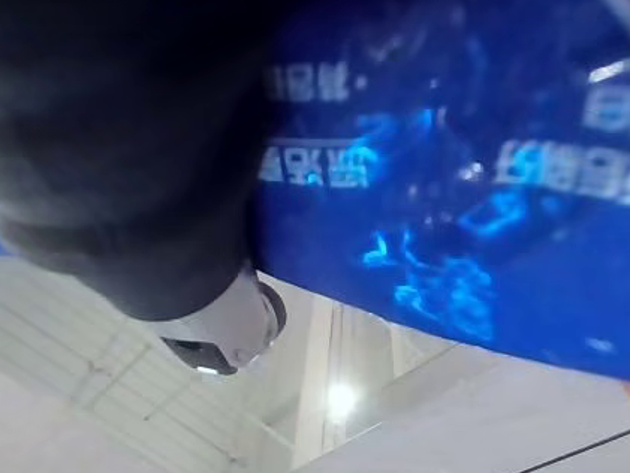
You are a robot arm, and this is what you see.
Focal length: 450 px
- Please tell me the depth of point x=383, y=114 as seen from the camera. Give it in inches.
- The depth is 3.3 inches.
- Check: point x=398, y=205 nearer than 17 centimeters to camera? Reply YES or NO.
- YES
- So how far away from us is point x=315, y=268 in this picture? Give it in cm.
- Looks like 9.3 centimeters.
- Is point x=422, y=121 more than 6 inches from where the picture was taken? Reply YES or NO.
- NO
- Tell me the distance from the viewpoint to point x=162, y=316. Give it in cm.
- I'd say 8.6 centimeters.
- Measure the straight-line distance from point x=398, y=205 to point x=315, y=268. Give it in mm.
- About 20 millimeters.
